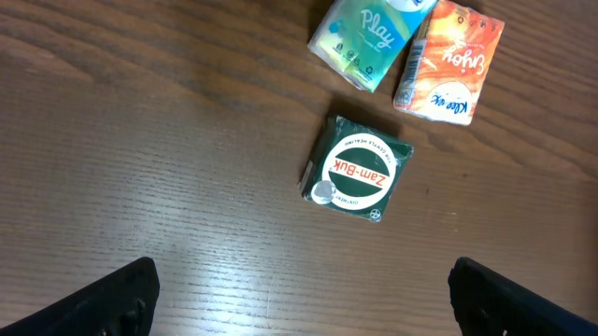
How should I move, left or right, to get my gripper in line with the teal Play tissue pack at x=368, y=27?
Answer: Right.
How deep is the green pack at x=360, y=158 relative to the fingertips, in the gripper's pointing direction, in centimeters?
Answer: About 11.8 cm.
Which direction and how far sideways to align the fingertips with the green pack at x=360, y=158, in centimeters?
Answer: Right 4.1 cm.
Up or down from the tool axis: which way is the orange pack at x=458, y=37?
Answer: Up.
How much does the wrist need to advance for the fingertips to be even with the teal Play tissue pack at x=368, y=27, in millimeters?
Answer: About 130 mm.
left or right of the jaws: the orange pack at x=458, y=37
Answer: Right.
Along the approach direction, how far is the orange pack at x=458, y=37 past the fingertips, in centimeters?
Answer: About 14.7 cm.
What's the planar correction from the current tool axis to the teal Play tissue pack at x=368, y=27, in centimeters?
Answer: Right 4.1 cm; up 6.9 cm.
